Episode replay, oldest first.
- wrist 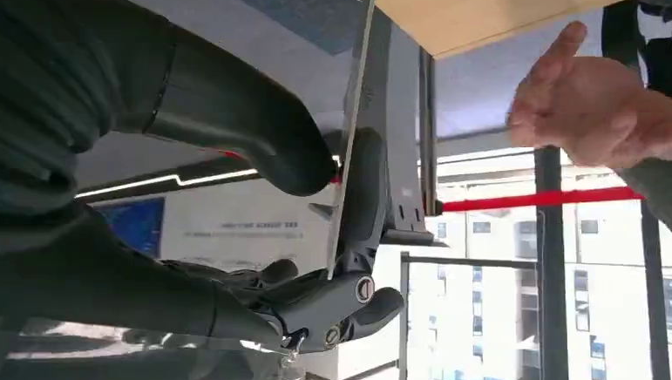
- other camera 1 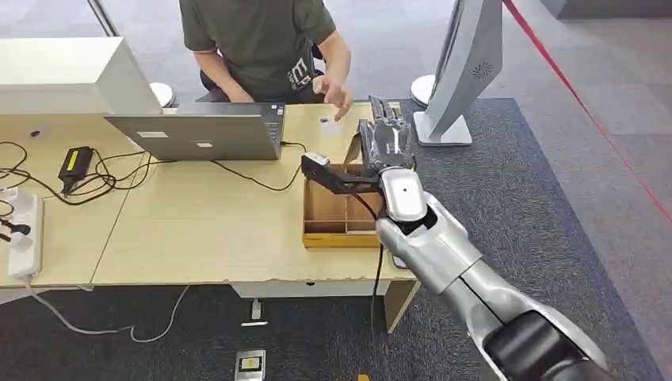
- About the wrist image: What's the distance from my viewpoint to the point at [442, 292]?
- 3.67 meters
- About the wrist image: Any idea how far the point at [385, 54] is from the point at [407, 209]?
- 0.55 meters
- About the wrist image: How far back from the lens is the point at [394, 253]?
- 3.69 meters
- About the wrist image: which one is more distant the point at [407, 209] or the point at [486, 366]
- the point at [486, 366]
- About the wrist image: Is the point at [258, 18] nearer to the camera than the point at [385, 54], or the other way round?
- the point at [385, 54]
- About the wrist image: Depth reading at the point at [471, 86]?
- 2.43 meters
